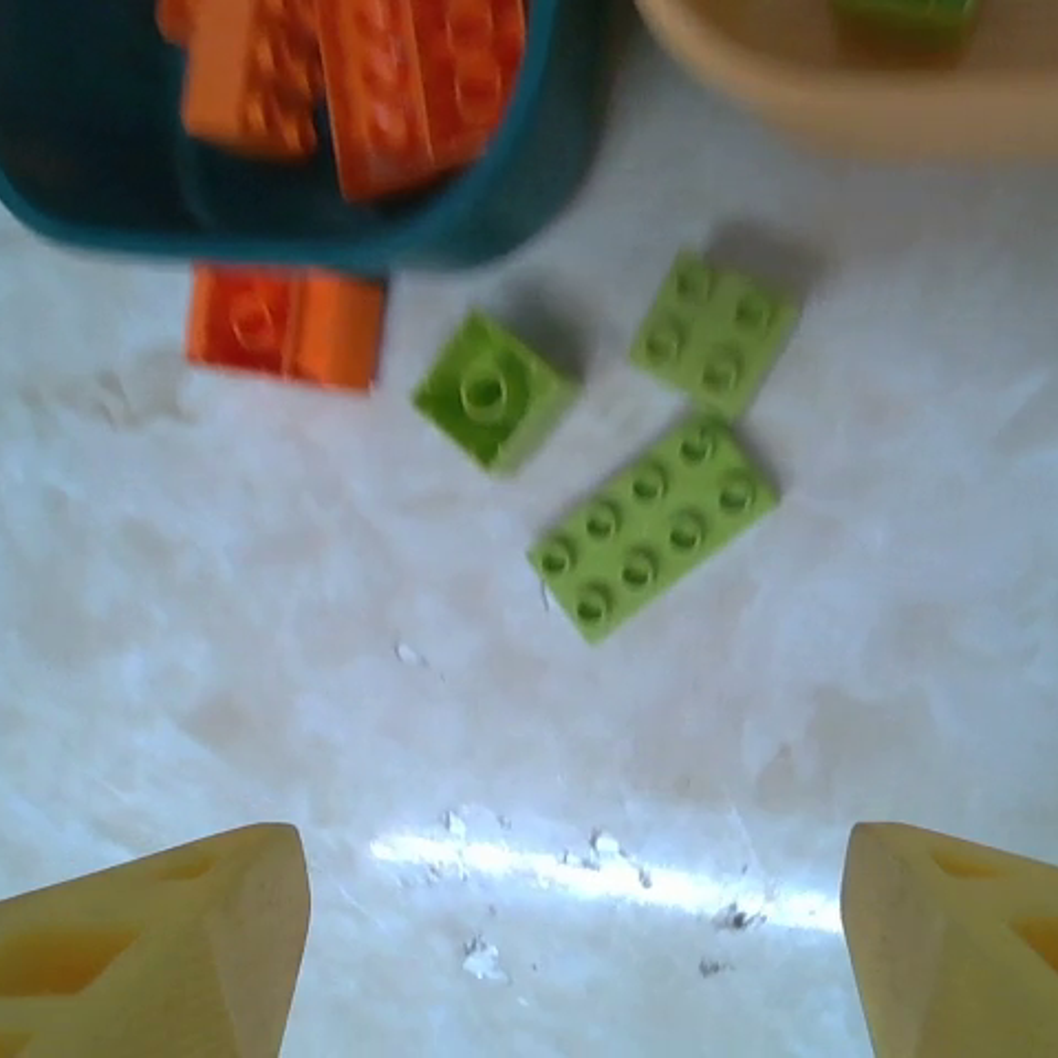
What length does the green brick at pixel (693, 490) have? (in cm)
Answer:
Approximately 6.3 cm.
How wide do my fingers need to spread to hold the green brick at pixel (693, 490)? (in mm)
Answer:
Approximately 31 mm.
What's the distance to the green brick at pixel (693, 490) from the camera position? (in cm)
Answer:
Approximately 22.4 cm.
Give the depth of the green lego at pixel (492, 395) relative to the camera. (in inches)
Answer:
Approximately 9.2 in.
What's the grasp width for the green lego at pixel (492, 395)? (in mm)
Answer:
Approximately 34 mm.
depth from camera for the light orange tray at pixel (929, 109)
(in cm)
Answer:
Approximately 15.4 cm.
